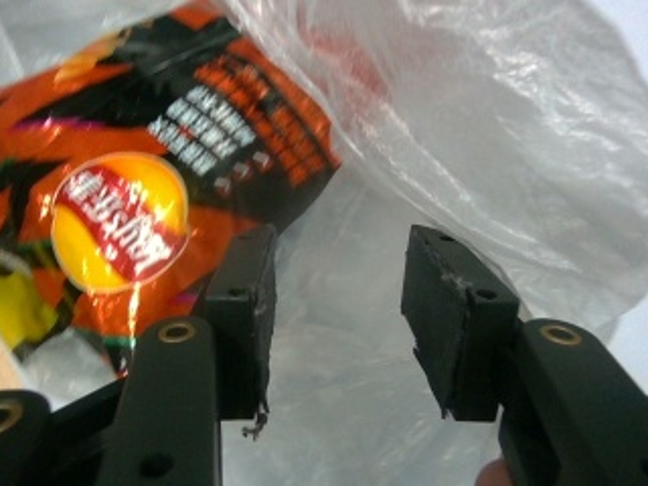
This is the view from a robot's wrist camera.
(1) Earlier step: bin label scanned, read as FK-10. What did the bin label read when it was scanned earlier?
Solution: FK-10
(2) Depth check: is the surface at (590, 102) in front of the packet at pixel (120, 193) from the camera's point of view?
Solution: no
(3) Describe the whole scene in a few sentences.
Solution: A black two-jaw gripper with brass-coloured rings at its joints reaches in from the bottom of the frame, jaws apart and holding nothing. Behind it is a crinkled translucent plastic bag, with an orange and black snack packet carrying a round yellow and red logo on the left. A bit of what looks like a fingertip shows at the bottom edge, right of centre.
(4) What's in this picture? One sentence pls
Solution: Two black gripper jaws are open in front of a clear plastic bag, with a shiny orange and black Lay's snack packet at the upper left.
